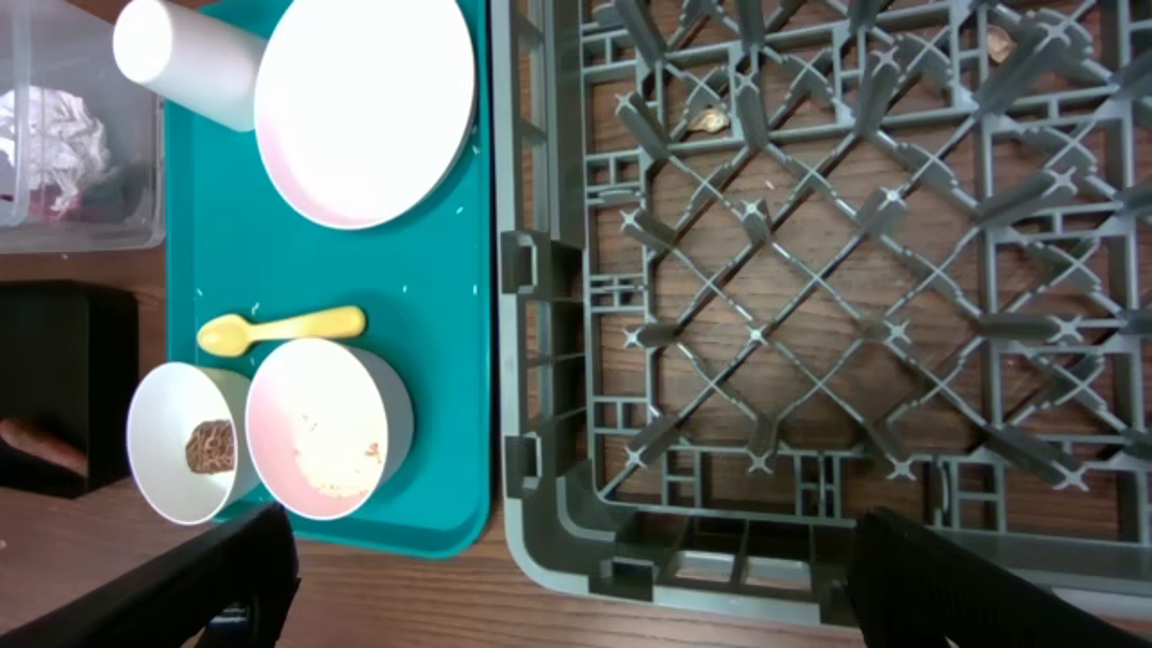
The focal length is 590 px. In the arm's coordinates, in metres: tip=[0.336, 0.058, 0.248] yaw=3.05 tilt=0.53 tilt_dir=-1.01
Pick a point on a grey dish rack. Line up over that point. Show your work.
Grey dish rack: at (677, 548)
Spot straight below the gripper: (721, 378)
Gap right in the image ~ -0.016 m
Gap up in the image ~ -0.079 m
Image right, in the arm's axes = (cos(yaw), sin(yaw)) = (cos(3.05), sin(3.05)) = (-0.996, 0.091)
Image up, in the arm's axes = (-sin(yaw), cos(yaw)) = (-0.091, -0.996)
Move = gap right * image right + gap up * image up = -0.016 * (-0.996, 0.091) + (-0.079) * (-0.091, -0.996) = (0.023, 0.077) m
Goal = tip + move = (0.336, 0.058) + (0.023, 0.077) = (0.359, 0.135) m
Length of the move = sqrt(0.023**2 + 0.077**2) = 0.080 m
Lined up to begin with (within 0.02 m)? 0.080 >= 0.02, so no
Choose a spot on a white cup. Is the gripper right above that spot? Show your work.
White cup: at (189, 56)
Spot straight below the gripper: (721, 378)
Gap right in the image ~ -0.340 m
Gap up in the image ~ 0.206 m
Image right, in the arm's axes = (cos(yaw), sin(yaw)) = (cos(3.05), sin(3.05)) = (-0.996, 0.091)
Image up, in the arm's axes = (-sin(yaw), cos(yaw)) = (-0.091, -0.996)
Move = gap right * image right + gap up * image up = -0.340 * (-0.996, 0.091) + 0.206 * (-0.091, -0.996) = (0.320, -0.236) m
Goal = tip + move = (0.336, 0.058) + (0.320, -0.236) = (0.656, -0.178) m
Length of the move = sqrt(0.320**2 + (-0.236)**2) = 0.398 m
Lined up (within 0.02 m)? 0.398 >= 0.02, so no
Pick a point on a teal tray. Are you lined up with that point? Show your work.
Teal tray: at (265, 267)
Spot straight below the gripper: (721, 378)
Gap right in the image ~ -0.350 m
Gap up in the image ~ 0.070 m
Image right, in the arm's axes = (cos(yaw), sin(yaw)) = (cos(3.05), sin(3.05)) = (-0.996, 0.091)
Image up, in the arm's axes = (-sin(yaw), cos(yaw)) = (-0.091, -0.996)
Move = gap right * image right + gap up * image up = -0.350 * (-0.996, 0.091) + 0.070 * (-0.091, -0.996) = (0.342, -0.102) m
Goal = tip + move = (0.336, 0.058) + (0.342, -0.102) = (0.678, -0.044) m
Length of the move = sqrt(0.342**2 + (-0.102)**2) = 0.357 m
Lined up (within 0.02 m)? 0.357 >= 0.02, so no
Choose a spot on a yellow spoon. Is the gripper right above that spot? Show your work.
Yellow spoon: at (225, 339)
Spot straight below the gripper: (721, 378)
Gap right in the image ~ -0.374 m
Gap up in the image ~ 0.014 m
Image right, in the arm's axes = (cos(yaw), sin(yaw)) = (cos(3.05), sin(3.05)) = (-0.996, 0.091)
Image up, in the arm's axes = (-sin(yaw), cos(yaw)) = (-0.091, -0.996)
Move = gap right * image right + gap up * image up = -0.374 * (-0.996, 0.091) + 0.014 * (-0.091, -0.996) = (0.371, -0.048) m
Goal = tip + move = (0.336, 0.058) + (0.371, -0.048) = (0.707, 0.010) m
Length of the move = sqrt(0.371**2 + (-0.048)**2) = 0.374 m
Lined up (within 0.02 m)? 0.374 >= 0.02, so no
